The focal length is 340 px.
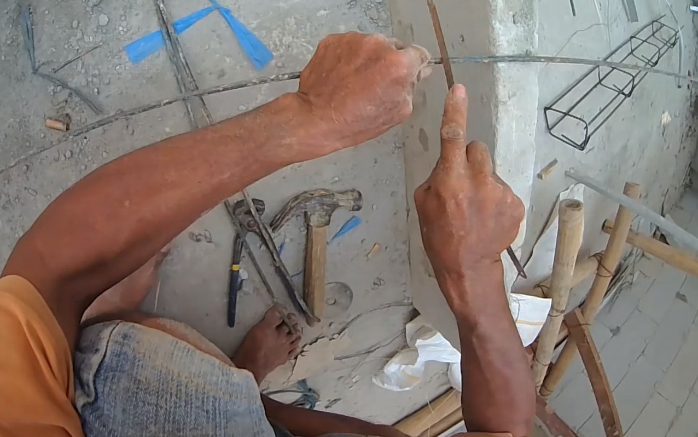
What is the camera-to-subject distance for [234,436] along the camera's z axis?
129 millimetres

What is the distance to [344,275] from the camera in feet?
1.835

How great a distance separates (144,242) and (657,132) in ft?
5.966

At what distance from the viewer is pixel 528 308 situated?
730 millimetres

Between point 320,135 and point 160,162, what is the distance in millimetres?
108

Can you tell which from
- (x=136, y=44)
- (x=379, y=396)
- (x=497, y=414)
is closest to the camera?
(x=497, y=414)

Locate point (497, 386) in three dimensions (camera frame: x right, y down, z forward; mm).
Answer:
(132, 153, 253)

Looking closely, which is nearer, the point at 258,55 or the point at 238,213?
the point at 258,55

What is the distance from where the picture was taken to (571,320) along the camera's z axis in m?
0.995

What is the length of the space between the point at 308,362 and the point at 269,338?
14.4 centimetres

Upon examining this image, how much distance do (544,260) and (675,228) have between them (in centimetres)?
41.2

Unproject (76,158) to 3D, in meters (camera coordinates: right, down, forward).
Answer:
(-0.342, -0.071, 0.310)

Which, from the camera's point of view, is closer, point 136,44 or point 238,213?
point 136,44

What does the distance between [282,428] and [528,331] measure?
2.350 ft

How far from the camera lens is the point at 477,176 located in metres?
0.228

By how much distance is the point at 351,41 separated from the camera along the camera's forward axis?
0.215m

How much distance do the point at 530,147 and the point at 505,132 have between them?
56 millimetres

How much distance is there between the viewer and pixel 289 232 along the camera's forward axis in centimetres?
48.1

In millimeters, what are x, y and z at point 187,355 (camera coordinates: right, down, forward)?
(-78, 66, 139)

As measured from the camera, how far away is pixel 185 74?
12.68 inches

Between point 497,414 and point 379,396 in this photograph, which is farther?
point 379,396

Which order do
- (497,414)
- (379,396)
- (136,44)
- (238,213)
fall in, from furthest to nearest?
(379,396) > (238,213) > (136,44) > (497,414)

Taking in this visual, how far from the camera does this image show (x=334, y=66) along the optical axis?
218 millimetres
